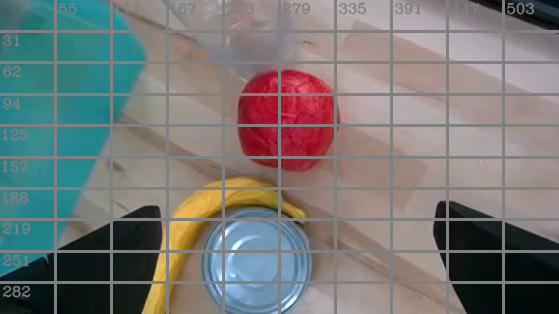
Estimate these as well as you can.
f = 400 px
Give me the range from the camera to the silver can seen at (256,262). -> About 12.3 in
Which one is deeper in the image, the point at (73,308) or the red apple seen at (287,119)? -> The red apple seen at (287,119)
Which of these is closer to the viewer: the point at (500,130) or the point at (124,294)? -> The point at (124,294)
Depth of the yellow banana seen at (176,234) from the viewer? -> About 12.7 in
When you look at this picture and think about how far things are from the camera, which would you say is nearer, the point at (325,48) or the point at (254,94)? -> The point at (254,94)
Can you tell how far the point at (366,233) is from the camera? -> About 12.9 in
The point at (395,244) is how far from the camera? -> About 12.6 in
